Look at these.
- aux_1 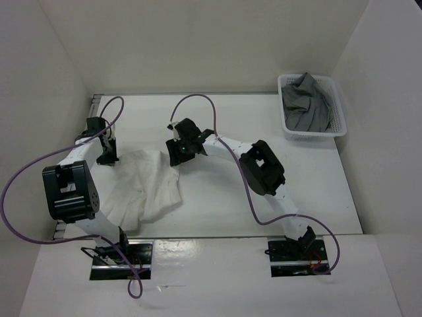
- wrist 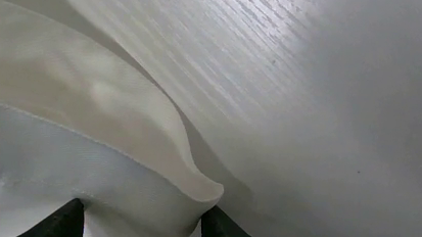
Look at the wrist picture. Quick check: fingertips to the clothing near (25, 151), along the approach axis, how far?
0.4 inches
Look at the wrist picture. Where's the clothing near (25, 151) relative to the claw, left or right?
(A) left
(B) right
A
